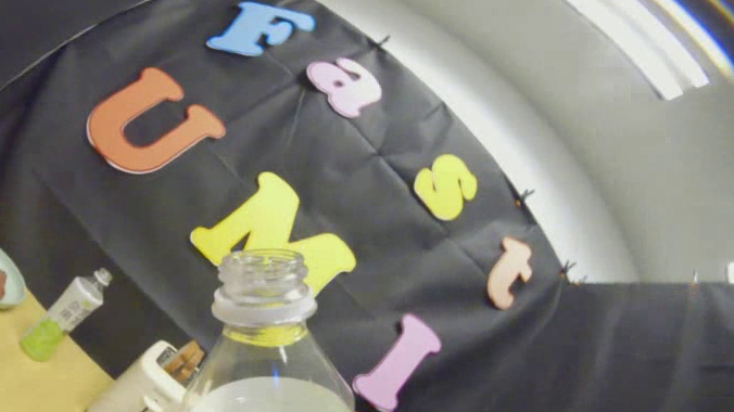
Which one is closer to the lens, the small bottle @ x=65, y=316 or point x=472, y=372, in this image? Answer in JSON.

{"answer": "small bottle @ x=65, y=316"}

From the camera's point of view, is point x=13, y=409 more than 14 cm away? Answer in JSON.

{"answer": true}

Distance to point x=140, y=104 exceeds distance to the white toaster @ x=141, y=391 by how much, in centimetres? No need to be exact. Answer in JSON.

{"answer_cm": 39}

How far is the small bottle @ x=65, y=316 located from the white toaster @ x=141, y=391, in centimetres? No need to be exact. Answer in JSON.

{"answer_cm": 19}

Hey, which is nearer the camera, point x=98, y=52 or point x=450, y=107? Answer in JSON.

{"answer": "point x=98, y=52"}

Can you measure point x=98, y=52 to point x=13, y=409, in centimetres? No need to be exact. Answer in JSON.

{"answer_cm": 102}

